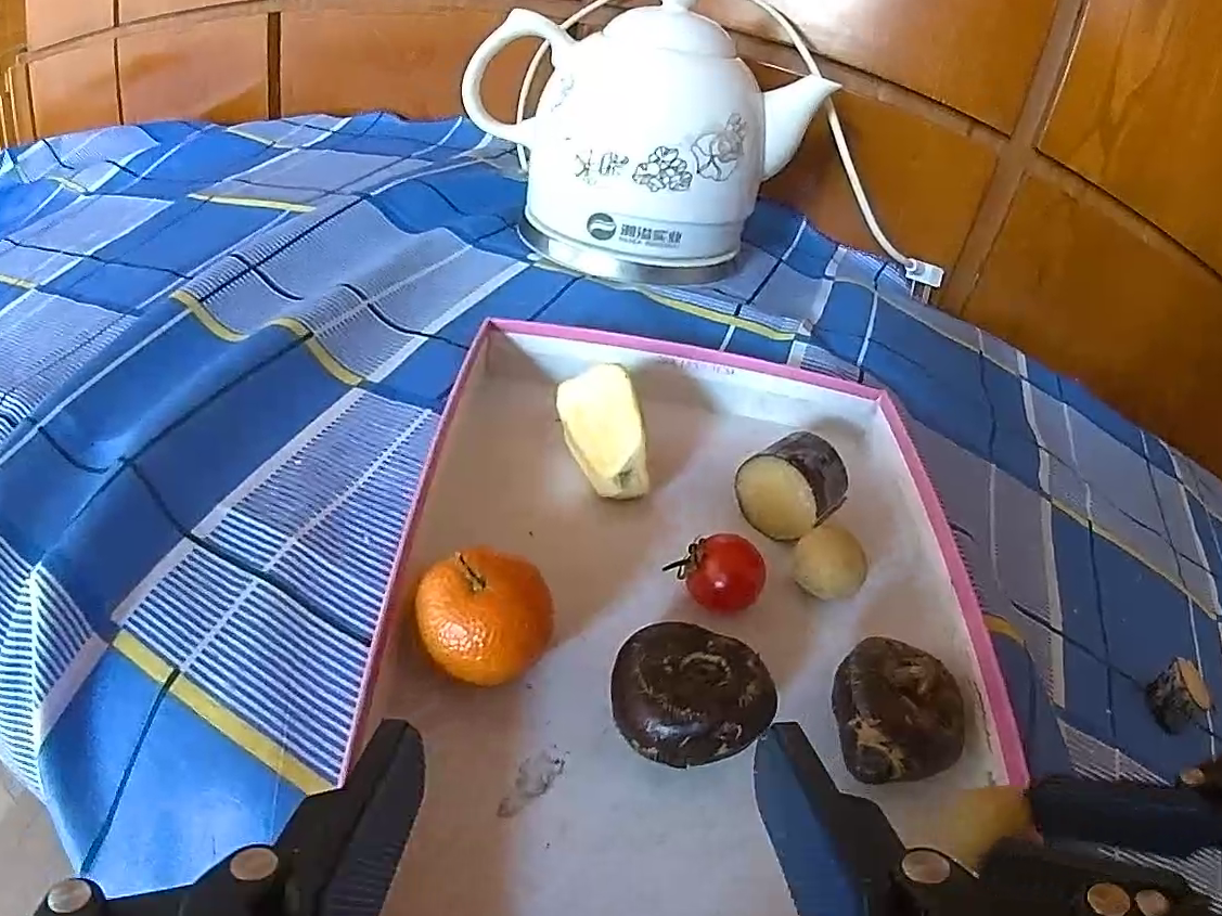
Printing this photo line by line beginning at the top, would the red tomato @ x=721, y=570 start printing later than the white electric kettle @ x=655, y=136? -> yes
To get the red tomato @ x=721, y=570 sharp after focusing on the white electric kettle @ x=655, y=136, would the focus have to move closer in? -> yes
